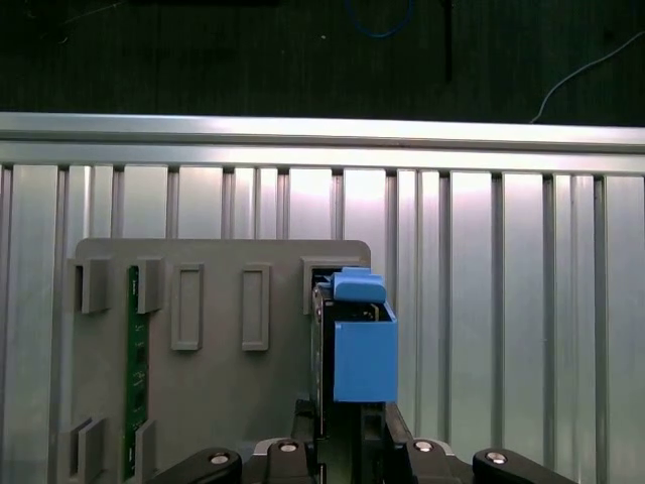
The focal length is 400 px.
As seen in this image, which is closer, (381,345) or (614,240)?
(381,345)

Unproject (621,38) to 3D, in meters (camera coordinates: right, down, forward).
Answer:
(0.885, -0.618, 1.172)

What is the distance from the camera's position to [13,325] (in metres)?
0.278

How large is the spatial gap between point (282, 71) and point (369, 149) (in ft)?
3.087

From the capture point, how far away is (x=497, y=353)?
294 millimetres

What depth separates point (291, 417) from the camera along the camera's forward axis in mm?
277

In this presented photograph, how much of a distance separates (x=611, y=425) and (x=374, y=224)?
233 mm

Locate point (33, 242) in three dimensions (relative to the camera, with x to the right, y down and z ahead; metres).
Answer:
(-0.206, -0.003, 0.281)

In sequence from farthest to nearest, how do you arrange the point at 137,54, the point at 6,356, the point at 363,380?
1. the point at 137,54
2. the point at 6,356
3. the point at 363,380

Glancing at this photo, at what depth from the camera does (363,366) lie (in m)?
0.119

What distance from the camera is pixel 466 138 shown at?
29.5cm

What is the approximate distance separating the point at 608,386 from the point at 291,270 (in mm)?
252

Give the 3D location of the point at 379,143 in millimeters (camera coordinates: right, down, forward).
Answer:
(42, -77, 297)

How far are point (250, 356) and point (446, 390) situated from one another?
5.73 inches

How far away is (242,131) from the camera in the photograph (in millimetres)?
289

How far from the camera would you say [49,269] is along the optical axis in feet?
0.921

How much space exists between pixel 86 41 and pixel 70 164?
3.530ft

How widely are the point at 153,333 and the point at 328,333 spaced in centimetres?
19.3

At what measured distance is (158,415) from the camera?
27.3 cm

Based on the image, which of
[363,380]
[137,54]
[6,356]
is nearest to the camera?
[363,380]

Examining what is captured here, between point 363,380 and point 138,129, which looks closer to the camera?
point 363,380

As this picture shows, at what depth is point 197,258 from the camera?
276 millimetres

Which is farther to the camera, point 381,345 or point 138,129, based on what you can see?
point 138,129
